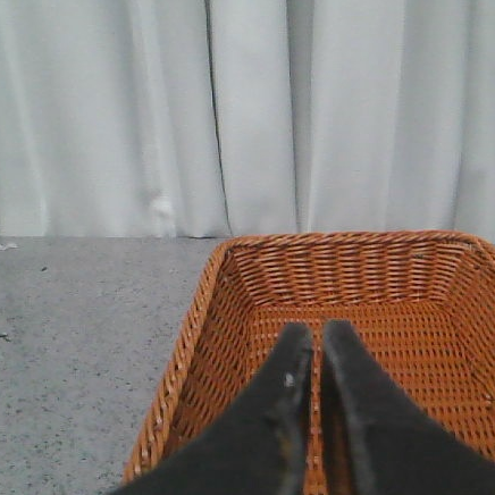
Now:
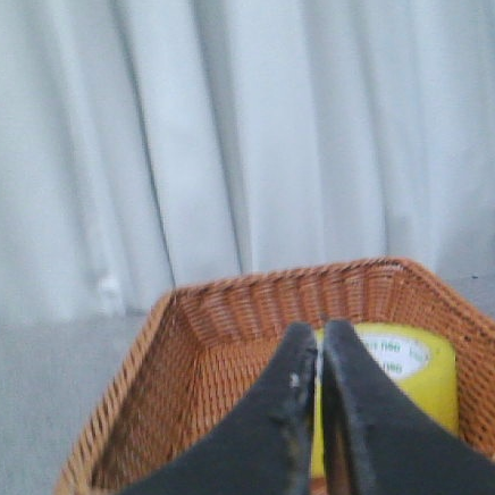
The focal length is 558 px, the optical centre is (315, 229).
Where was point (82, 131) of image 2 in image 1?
[142, 42]
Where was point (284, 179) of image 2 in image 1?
[355, 119]
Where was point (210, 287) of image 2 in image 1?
[267, 241]
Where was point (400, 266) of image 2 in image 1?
[471, 246]
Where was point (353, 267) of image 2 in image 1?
[420, 239]
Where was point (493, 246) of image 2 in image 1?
out of view
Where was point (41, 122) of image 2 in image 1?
[99, 26]
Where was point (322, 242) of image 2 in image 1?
[387, 190]
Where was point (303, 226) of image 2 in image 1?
[368, 170]
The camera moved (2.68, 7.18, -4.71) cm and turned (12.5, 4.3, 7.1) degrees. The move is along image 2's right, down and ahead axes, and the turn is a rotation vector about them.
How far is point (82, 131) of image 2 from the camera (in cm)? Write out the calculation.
Match in image 1: (142, 42)
Lens distortion: small
With the camera's turn undone = (142, 42) rotated by (-12.5, -4.3, -7.1) degrees = (89, 191)
Disparity in y = 191 − 131 = 60 px
Pixels from centre = 191 − 229 = -38 px
Depth = (focal length × move down − pixels from centre × move ahead) ÷ disparity = (558 × 7.18 − (-38) × (-4.71)) ÷ 60 = (4006.44 − 178.98) ÷ 60 = 3827.46 ÷ 60 = 63.8 cm
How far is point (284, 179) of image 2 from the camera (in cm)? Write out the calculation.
Match in image 1: (355, 119)
Lens distortion: small
With the camera's turn undone = (355, 119) rotated by (-12.5, -4.3, -7.1) degrees = (306, 241)
Disparity in y = 241 − 179 = 62 px
Pixels from centre = 241 − 229 = 12 px
Depth = (focal length × move down − pixels from centre × move ahead) ÷ disparity = (558 × 7.18 − 12 × (-4.71)) ÷ 62 = (4006.44 − (-56.52)) ÷ 62 = 4062.96 ÷ 62 = 65.5 cm
